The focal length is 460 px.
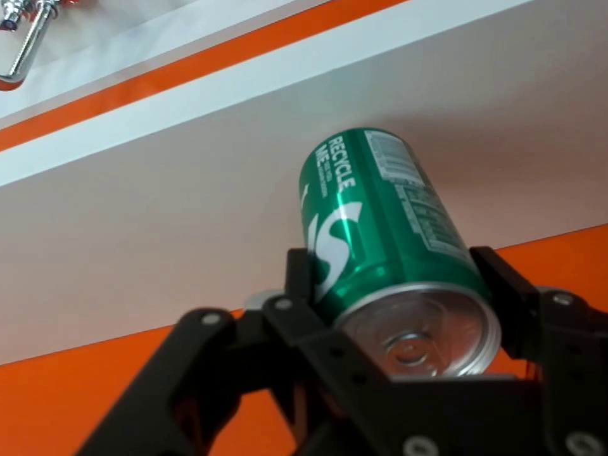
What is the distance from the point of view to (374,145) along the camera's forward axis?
19.1 cm

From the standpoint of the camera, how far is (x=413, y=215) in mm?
152

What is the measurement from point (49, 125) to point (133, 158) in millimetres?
559

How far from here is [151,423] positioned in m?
0.08

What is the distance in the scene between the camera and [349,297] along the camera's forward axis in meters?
0.14

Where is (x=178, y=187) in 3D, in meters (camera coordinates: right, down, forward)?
(-0.065, -0.021, 0.240)

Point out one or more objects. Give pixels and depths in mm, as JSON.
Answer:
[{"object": "words", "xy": [334, 166], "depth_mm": 185}]

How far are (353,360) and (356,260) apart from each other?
53mm

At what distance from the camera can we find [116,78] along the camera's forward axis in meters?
0.67

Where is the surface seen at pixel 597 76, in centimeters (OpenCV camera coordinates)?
(12.8, -6.6, 20.1)

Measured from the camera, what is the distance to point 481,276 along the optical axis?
14.3 centimetres

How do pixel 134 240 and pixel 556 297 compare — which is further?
pixel 134 240

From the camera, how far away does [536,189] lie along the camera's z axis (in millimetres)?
270

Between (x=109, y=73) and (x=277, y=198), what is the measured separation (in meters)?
0.53

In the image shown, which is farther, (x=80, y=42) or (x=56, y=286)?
(x=80, y=42)

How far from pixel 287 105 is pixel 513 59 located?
0.10 meters

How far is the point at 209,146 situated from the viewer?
0.22 metres

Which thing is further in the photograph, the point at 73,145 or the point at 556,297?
the point at 73,145
